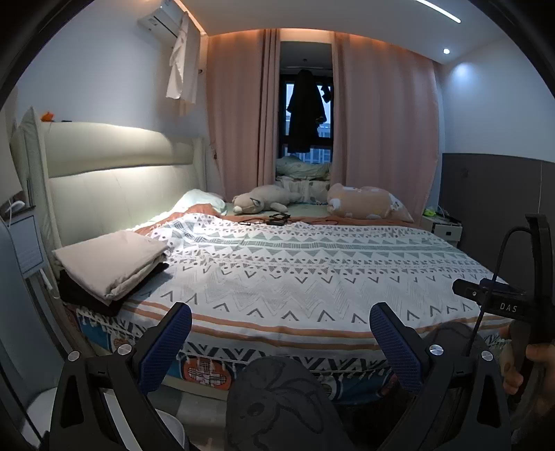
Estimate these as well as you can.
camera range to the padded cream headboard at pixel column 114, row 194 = 0.80 m
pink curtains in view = yes
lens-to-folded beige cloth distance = 0.44 m
